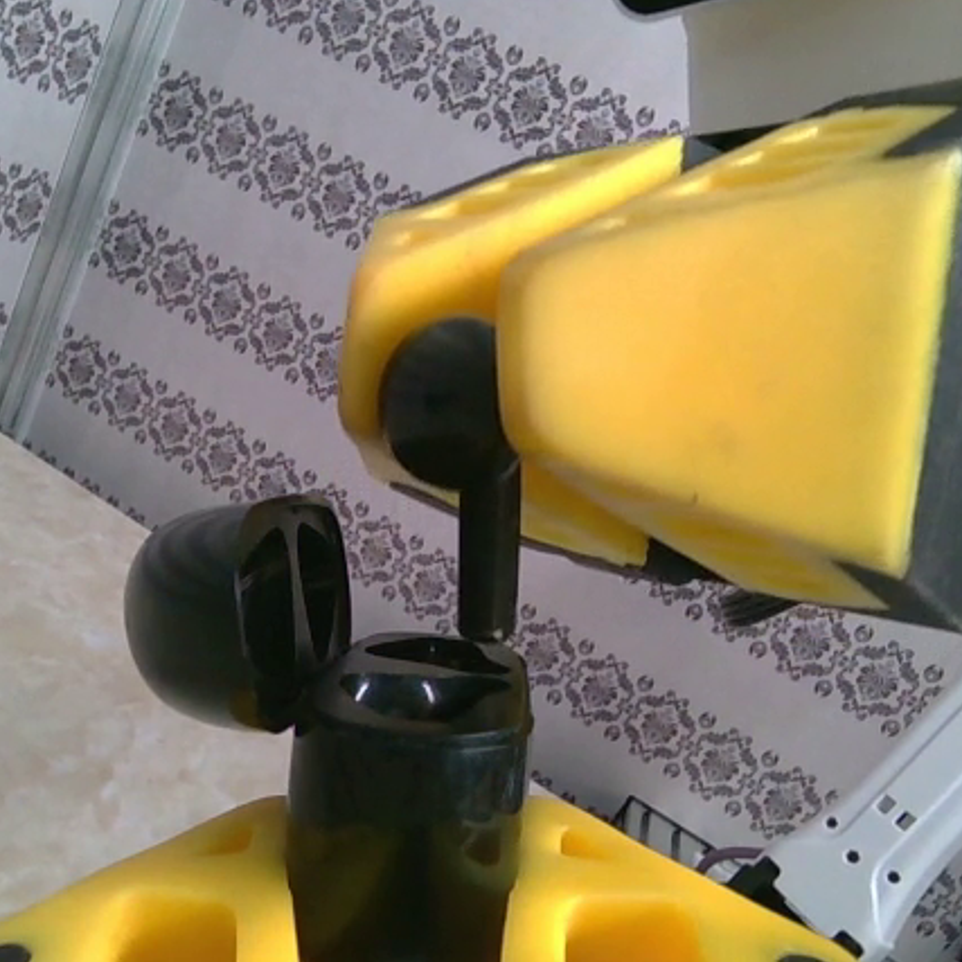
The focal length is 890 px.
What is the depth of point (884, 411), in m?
0.072
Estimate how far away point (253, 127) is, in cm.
79.8
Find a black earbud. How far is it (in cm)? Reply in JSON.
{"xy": [442, 429], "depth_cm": 7.5}
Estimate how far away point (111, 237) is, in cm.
86.5
